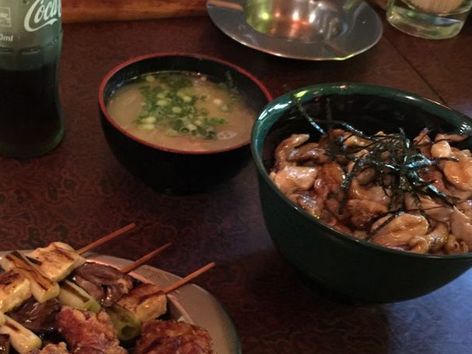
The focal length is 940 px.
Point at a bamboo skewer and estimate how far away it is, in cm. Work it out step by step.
Position in the image: (105, 238)
Edge pixels: (76, 252), (134, 224)
Apparent size = √((134 - 76)² + (252 - 224)²) = 64 px
Physical size ≈ 3.8 cm
Distance from the camera = focal length × physical size / apparent size = 940 × 3.8 / 64 = 55.8 cm
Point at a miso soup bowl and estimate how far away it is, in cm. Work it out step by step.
Position in the image: (176, 160)
Edge pixels: (102, 123), (257, 115)
Apparent size = √((257 - 102)² + (123 - 115)²) = 155 px
Physical size ≈ 9.6 cm
Distance from the camera = focal length × physical size / apparent size = 940 × 9.6 / 155 = 58.2 cm
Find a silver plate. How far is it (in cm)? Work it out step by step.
Position in the image: (295, 17)
Edge pixels: (207, 2), (380, 31)
Apparent size = √((380 - 207)² + (31 - 2)²) = 175 px
Physical size ≈ 14.0 cm
Distance from the camera = focal length × physical size / apparent size = 940 × 14.0 / 175 = 75.2 cm
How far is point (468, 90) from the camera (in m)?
0.733
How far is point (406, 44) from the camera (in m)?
0.777
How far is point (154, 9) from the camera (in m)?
0.767
